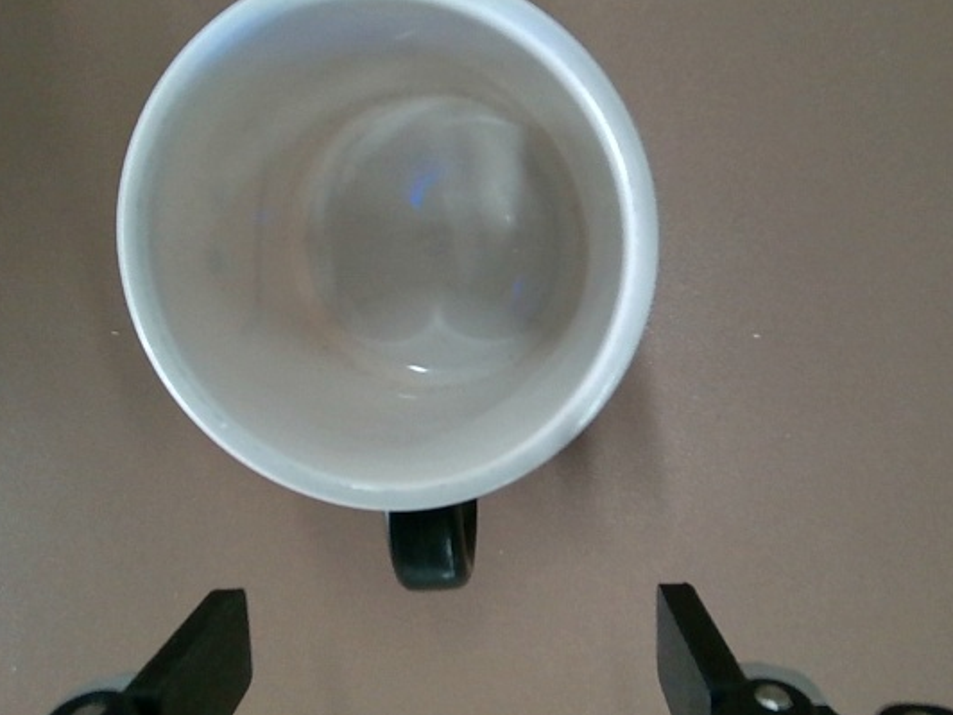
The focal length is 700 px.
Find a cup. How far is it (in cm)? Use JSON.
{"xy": [386, 201], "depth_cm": 20.4}
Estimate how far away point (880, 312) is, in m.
0.207
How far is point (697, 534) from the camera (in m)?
0.218
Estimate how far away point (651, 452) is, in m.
0.214
